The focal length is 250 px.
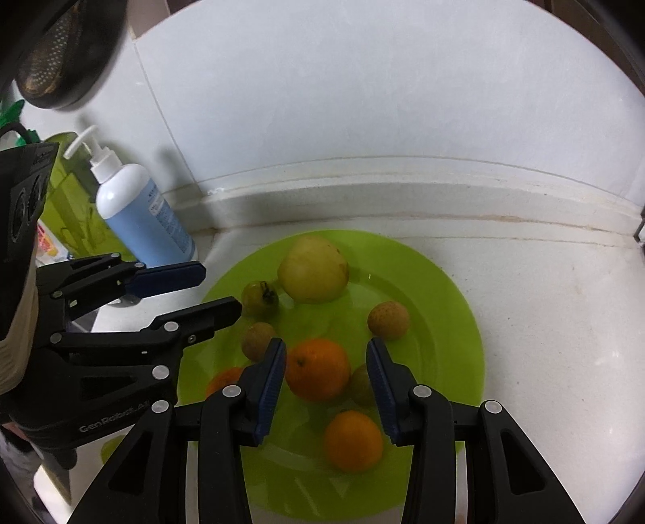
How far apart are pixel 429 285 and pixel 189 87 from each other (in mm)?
263

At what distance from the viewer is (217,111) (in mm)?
169

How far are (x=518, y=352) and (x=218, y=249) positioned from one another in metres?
0.308

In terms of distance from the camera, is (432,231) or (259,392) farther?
(432,231)

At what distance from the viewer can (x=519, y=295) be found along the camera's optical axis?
17.3 centimetres

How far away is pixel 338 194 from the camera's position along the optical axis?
22.9 centimetres

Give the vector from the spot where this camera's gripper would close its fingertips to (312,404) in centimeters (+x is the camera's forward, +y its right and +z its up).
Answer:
(2.2, -1.0, -4.9)

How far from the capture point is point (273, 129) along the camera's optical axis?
18.8 centimetres

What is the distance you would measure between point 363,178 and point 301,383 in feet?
0.598

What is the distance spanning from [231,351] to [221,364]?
13 mm

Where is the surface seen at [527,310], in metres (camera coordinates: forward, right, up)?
(0.163, 0.177, -0.030)

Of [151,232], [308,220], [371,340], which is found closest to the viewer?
[371,340]

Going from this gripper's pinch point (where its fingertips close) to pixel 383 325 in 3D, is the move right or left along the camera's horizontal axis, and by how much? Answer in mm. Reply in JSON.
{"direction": "right", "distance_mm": 36}

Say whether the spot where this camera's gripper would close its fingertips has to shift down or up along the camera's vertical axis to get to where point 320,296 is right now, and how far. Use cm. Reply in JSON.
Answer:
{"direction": "up", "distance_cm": 2.3}

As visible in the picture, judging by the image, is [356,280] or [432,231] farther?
[432,231]

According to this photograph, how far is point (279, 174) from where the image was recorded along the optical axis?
0.228 metres

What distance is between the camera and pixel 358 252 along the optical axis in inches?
7.98

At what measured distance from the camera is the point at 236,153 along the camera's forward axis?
0.684ft

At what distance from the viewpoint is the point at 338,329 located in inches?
7.11

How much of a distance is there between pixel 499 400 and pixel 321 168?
24.9 centimetres

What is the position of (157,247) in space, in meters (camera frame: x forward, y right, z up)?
(0.193, -0.157, 0.027)

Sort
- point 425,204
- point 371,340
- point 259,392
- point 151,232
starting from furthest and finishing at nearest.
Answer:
point 425,204, point 151,232, point 371,340, point 259,392

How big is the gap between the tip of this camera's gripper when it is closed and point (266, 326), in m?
0.057

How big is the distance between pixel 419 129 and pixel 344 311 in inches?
6.61

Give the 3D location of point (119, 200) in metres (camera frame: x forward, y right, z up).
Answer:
(0.142, -0.168, 0.062)

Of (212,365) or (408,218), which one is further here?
(408,218)

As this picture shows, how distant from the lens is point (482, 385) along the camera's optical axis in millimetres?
124
